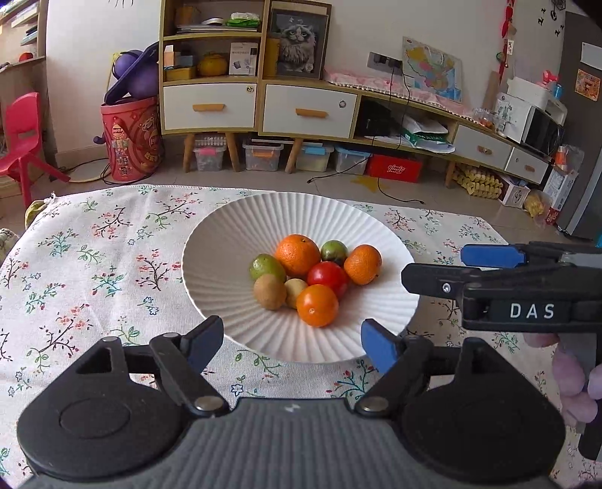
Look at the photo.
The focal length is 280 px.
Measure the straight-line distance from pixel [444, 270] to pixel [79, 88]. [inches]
65.0 inches.
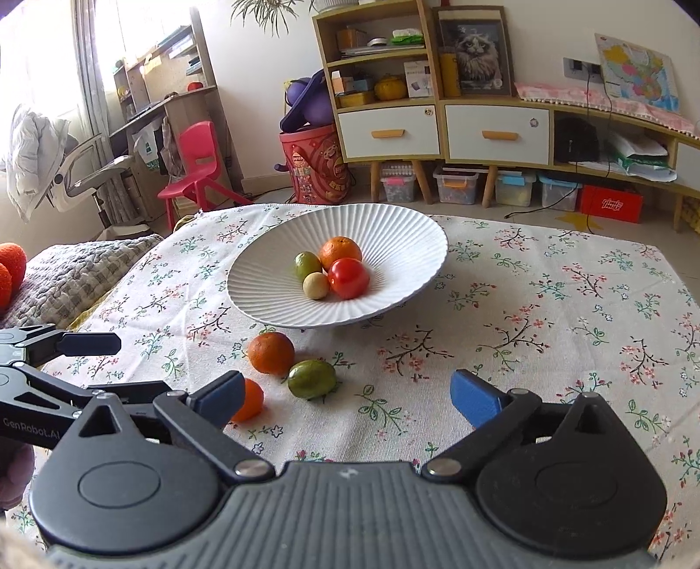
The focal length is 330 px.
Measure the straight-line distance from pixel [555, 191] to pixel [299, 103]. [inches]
40.9 inches.
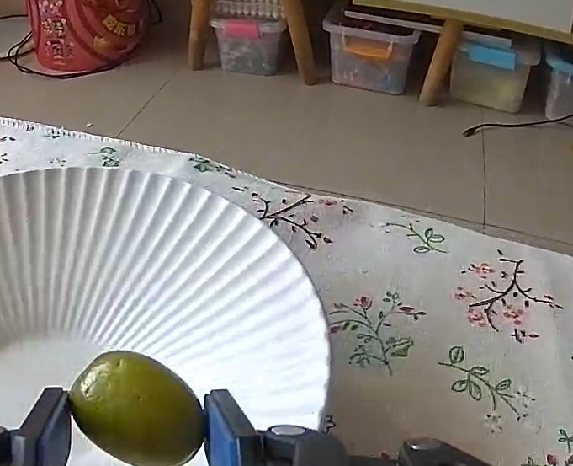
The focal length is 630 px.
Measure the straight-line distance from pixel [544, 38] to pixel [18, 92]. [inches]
40.2 inches.
